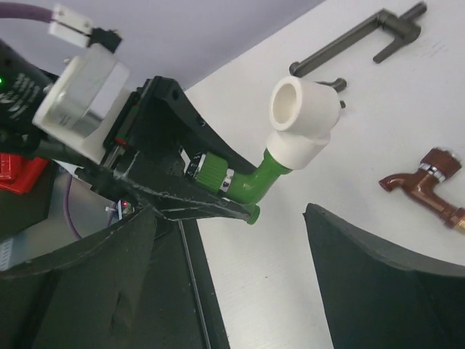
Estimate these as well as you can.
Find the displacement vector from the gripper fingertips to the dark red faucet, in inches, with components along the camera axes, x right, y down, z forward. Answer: (9.7, -1.3, 7.3)
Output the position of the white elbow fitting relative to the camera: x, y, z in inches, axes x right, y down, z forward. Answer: (1.6, -1.6, 6.3)
